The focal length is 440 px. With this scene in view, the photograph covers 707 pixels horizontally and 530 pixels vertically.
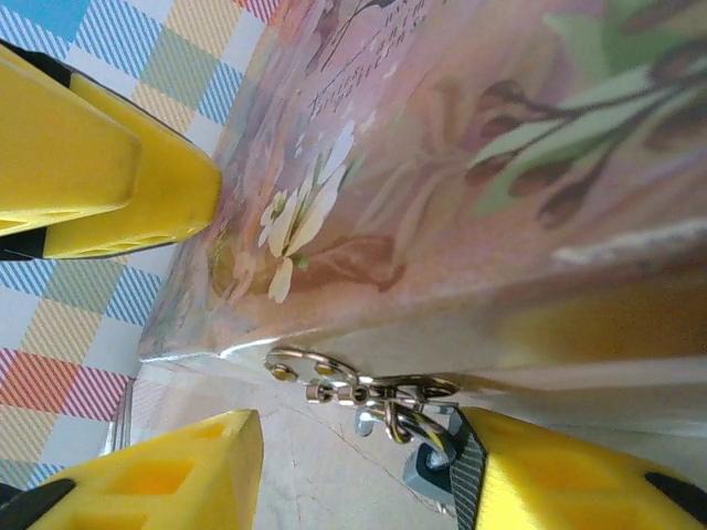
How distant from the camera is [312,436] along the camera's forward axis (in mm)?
203

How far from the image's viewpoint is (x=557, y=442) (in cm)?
7.3

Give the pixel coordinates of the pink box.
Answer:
[464, 166]

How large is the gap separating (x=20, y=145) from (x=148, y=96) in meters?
0.651

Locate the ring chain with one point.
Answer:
(343, 387)

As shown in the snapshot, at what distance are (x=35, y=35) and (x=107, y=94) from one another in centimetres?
60.9

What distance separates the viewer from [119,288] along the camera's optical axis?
67.4 centimetres

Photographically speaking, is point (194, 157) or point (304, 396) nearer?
point (194, 157)

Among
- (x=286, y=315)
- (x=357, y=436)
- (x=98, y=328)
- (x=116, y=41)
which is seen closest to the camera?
(x=286, y=315)

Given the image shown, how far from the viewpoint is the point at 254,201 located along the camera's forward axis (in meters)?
0.103

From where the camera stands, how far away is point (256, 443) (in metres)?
0.096

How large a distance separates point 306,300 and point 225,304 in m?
0.038

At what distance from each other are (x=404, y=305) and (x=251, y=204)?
0.070 metres

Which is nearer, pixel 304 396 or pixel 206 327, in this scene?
pixel 206 327

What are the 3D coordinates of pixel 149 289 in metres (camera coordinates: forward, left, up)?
(0.692, 0.318, -0.037)

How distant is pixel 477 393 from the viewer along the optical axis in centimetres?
7.8

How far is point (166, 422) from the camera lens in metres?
0.422

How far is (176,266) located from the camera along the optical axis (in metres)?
0.158

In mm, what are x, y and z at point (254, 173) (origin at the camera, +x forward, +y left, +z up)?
(113, 24, 24)
